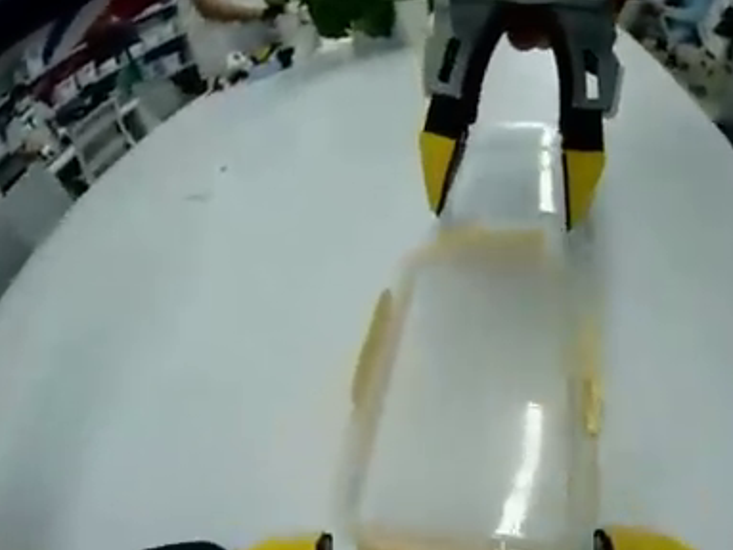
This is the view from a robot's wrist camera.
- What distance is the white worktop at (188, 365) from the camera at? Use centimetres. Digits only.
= 26
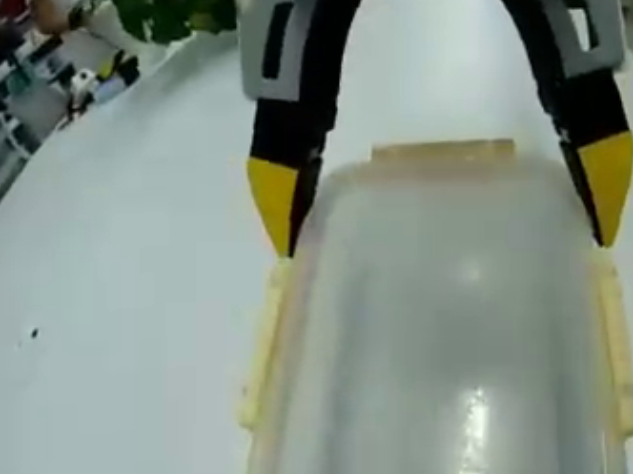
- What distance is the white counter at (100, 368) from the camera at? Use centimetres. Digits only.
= 26
